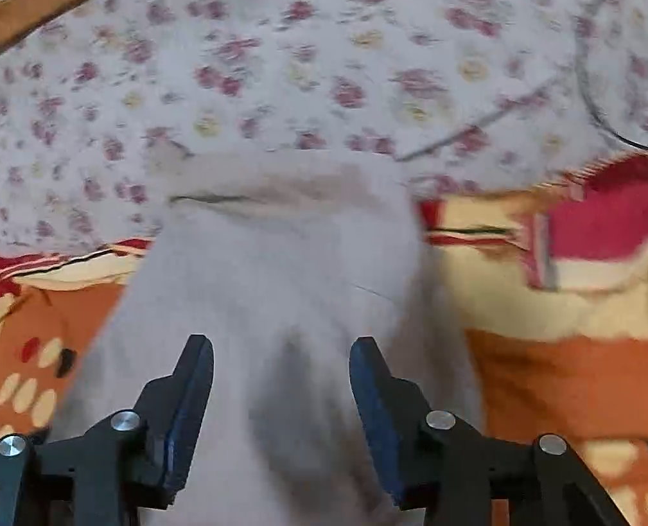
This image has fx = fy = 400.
Operator: Estimate the distance that separates the surface at (62,115) and the surface at (483,365). In cm, please. Roughly is fine. Just the number.
Robot: 49
Operator: what is distance of the surface at (133,331) to the camera
In cm, please. Roughly is fine. Just the number.
Robot: 23
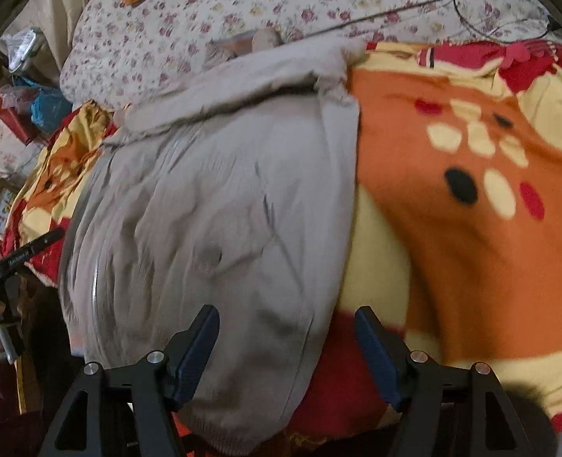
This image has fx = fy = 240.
Operator: Estimate the distance that separates the surface at (143,115) and the surface at (96,207). In cm, please. Roughly is fine. Just the number.
Robot: 16
Operator: what is distance of the surface at (203,181) to the camera
In cm, please. Roughly is fine. Just the number.
Robot: 19
